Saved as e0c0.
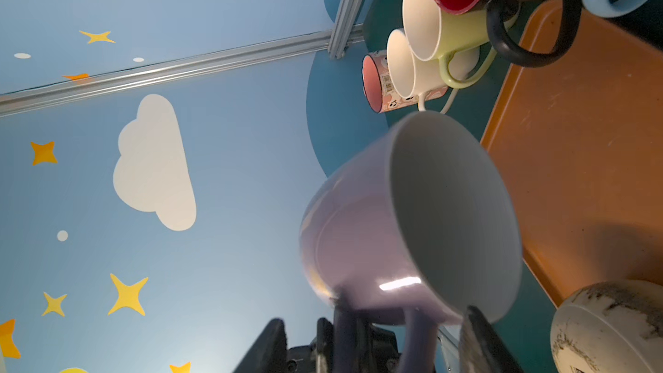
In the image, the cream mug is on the right.
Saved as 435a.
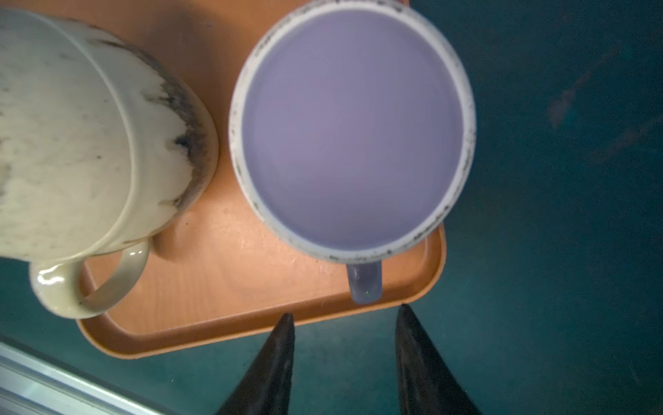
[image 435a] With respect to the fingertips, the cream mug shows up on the left side of the frame.
